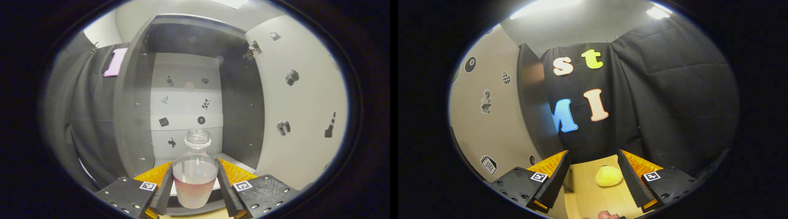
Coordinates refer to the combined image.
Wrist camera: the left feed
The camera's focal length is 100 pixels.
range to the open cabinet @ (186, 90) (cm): 50.7
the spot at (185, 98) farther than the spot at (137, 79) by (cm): 27.0
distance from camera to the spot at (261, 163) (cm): 25.1
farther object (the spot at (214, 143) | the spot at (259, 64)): spot at (214, 143)
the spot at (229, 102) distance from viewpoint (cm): 48.2
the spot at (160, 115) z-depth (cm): 45.7
